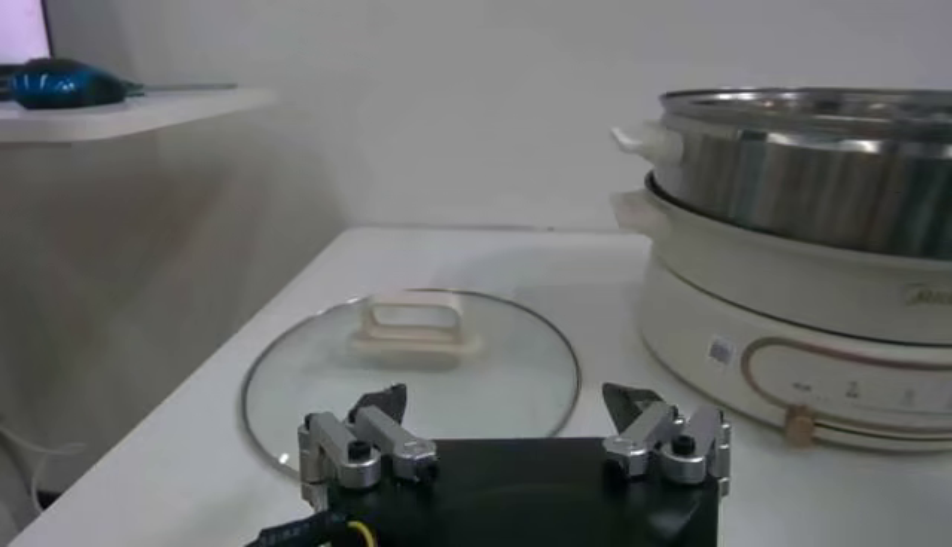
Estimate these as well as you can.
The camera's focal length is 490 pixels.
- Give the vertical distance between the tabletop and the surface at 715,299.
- Its height is 9.2 centimetres.
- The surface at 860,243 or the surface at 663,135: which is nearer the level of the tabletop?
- It's the surface at 860,243.
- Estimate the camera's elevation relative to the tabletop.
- It's 25.5 centimetres up.
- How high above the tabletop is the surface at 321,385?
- It's 0.0 centimetres up.
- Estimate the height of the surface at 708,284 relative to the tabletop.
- It's 10.1 centimetres up.
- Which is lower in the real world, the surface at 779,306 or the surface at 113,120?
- It's the surface at 779,306.
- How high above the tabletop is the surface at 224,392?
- Its height is 0.0 centimetres.
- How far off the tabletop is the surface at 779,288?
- It's 11.6 centimetres up.
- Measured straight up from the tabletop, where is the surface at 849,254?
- Its height is 14.9 centimetres.
